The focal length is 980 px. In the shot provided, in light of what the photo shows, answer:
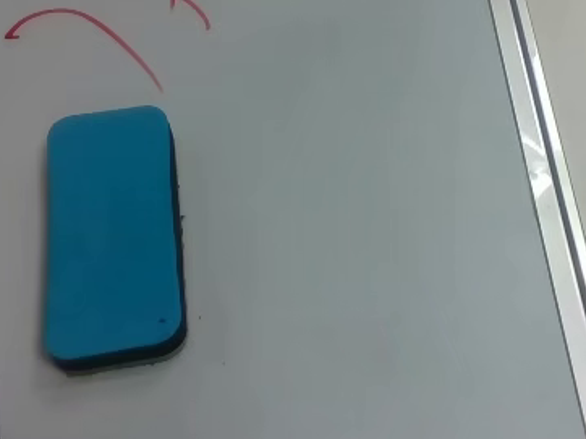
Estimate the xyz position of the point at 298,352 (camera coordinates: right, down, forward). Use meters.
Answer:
(0.002, 0.053, 0.397)

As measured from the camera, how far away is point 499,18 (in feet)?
1.637

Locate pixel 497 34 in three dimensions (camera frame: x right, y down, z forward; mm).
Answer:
(104, -94, 492)

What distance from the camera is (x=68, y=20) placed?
51.0cm

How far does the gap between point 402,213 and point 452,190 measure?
0.026m

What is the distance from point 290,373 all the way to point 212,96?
15.1 centimetres

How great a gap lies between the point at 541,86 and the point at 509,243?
0.311ft

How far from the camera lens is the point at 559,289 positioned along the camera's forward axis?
409 mm

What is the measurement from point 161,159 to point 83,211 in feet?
0.126

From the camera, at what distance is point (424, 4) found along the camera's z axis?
0.507 metres

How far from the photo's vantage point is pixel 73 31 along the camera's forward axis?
1.658 ft

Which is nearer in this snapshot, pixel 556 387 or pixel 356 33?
pixel 556 387

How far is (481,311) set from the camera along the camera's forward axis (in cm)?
40.4

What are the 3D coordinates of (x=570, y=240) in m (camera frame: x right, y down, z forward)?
(0.120, 0.009, 0.422)

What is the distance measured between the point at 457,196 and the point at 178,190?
124 mm

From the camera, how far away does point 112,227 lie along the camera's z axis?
0.410 meters

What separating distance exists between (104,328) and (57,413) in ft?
0.119

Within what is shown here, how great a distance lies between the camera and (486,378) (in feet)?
1.270

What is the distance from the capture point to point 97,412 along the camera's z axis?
15.27 inches

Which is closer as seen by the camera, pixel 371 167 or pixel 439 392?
pixel 439 392
